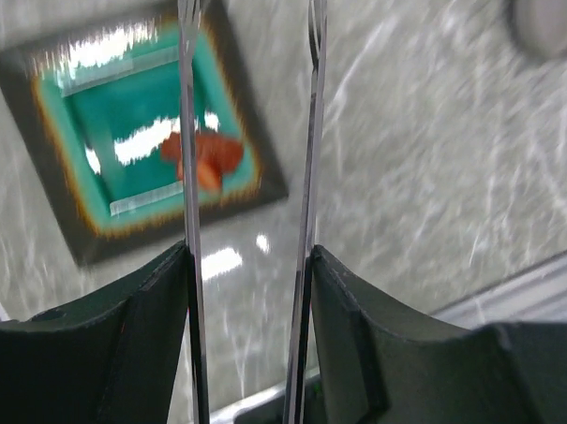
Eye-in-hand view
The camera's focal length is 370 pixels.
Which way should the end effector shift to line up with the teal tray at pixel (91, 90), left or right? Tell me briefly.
Should be left.
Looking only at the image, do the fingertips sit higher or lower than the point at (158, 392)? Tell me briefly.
In the image, the fingertips appear higher than the point at (158, 392).
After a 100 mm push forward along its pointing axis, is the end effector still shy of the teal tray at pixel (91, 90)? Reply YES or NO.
YES.
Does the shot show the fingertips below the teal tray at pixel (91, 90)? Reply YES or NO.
YES.
